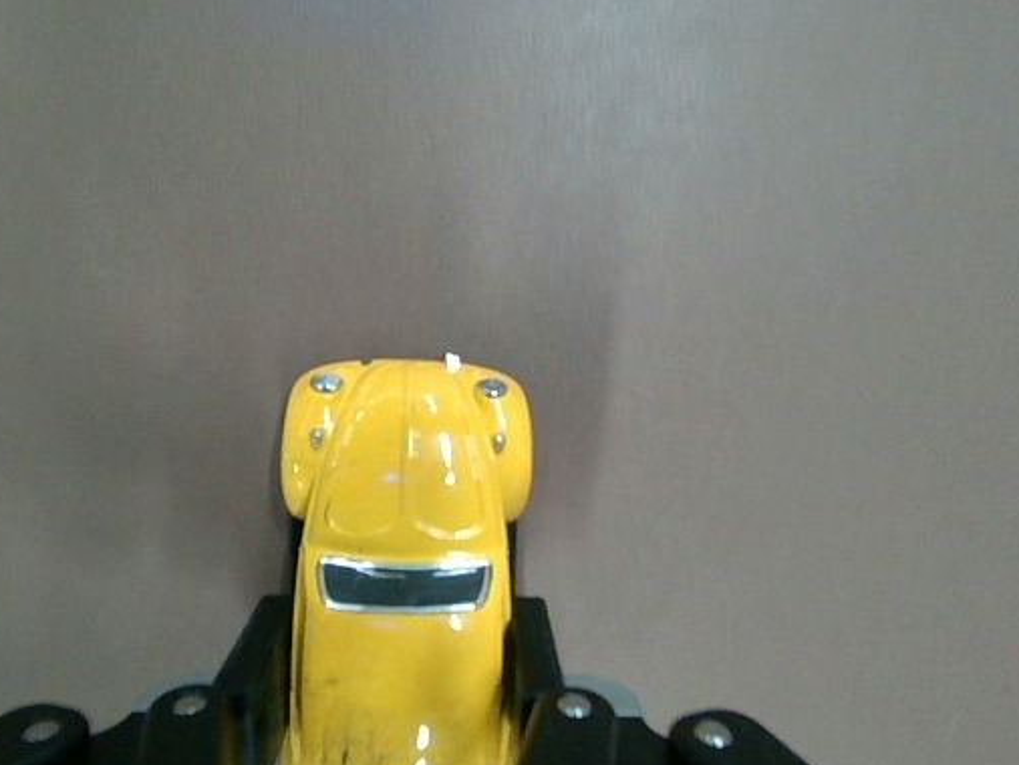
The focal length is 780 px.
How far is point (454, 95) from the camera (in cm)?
15.8
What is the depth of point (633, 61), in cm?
16.0
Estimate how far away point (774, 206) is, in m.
0.165
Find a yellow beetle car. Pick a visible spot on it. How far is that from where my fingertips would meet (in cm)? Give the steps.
Where the fingertips would meet: pixel (406, 641), depth ≈ 16.4 cm
Yellow beetle car: pixel (405, 453), depth ≈ 13.4 cm
Forward = object depth − fingertip depth = 13.4 − 16.4 = -3.0 cm
Right of the fingertips ≈ 0.2 cm
Down from the fingertips ≈ -4.3 cm
Straight-line distance = √(forward² + right² + down²) = √((-3.0)² + 0.2² + (-4.3)²) = 5.2 cm
